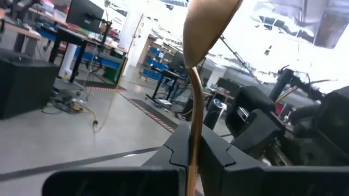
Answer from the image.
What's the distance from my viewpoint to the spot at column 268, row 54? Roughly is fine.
Around 177 inches

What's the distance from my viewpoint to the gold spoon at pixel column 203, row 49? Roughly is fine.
Around 3 inches

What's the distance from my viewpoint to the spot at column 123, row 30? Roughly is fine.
Around 194 inches

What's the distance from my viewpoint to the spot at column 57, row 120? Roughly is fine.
Around 81 inches

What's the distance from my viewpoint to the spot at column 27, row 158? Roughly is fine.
Around 55 inches

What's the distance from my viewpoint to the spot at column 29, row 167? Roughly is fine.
Around 52 inches

